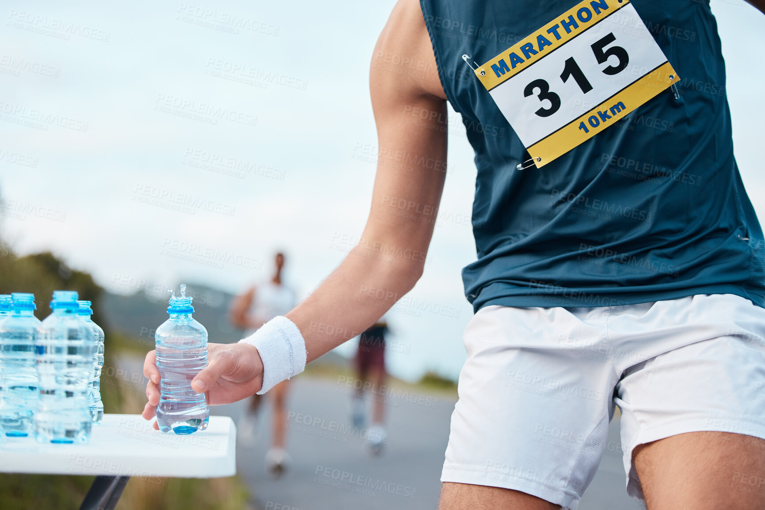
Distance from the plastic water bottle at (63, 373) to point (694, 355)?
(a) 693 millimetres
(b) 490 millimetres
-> a
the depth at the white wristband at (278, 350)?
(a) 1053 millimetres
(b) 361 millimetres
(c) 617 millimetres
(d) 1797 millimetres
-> a
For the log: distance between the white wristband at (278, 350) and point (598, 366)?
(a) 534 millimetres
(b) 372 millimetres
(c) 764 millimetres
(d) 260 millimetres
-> b
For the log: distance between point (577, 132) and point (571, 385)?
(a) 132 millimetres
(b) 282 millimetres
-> b
